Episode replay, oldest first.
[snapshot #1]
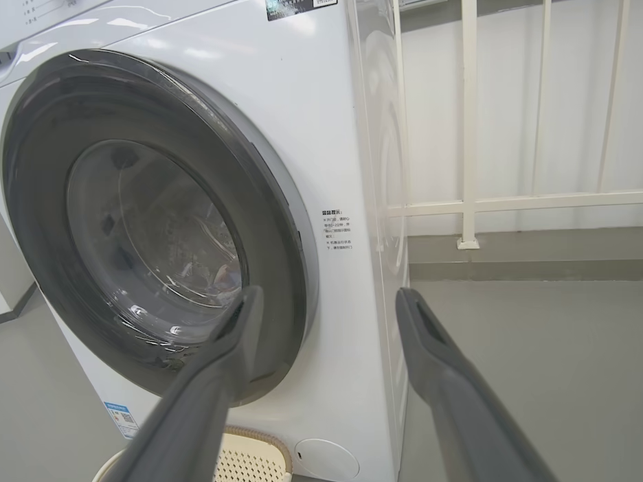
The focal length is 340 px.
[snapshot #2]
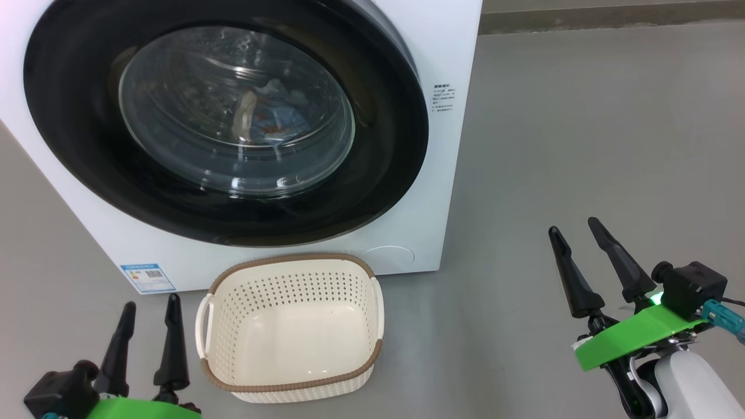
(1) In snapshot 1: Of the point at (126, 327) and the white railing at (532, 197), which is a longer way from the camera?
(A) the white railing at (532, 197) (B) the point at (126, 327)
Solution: A
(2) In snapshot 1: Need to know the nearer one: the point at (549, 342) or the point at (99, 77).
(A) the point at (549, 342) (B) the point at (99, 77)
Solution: B
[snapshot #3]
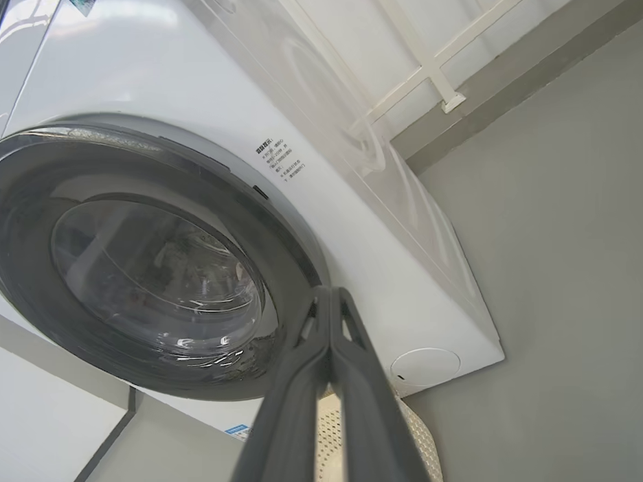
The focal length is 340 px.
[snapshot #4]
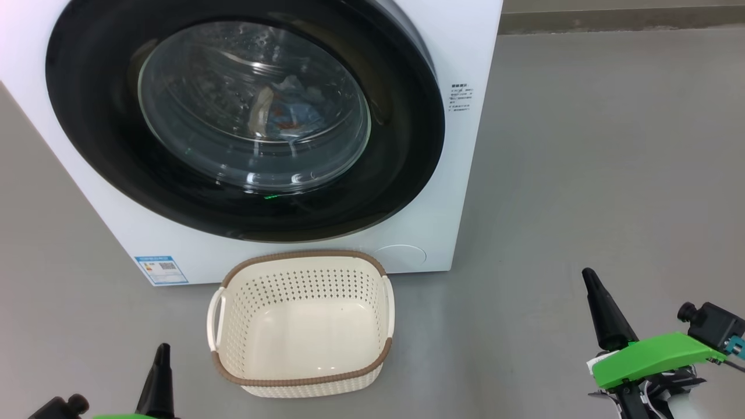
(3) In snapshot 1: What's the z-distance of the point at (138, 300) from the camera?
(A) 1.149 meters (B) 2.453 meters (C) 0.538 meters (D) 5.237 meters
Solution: C
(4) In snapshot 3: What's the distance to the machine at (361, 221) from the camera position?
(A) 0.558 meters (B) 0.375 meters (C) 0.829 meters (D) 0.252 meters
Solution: B
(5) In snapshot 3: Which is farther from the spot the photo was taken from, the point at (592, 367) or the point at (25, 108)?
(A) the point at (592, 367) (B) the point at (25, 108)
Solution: A
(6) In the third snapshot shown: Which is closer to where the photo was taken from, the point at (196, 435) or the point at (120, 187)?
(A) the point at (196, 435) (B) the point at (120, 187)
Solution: B
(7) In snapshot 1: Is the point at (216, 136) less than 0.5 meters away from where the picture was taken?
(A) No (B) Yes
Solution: B
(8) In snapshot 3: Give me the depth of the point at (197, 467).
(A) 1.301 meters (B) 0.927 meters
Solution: B
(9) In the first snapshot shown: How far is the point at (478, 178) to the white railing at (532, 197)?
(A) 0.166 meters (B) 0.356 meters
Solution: A
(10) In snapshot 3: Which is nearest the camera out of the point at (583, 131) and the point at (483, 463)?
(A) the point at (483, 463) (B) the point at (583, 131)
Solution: A
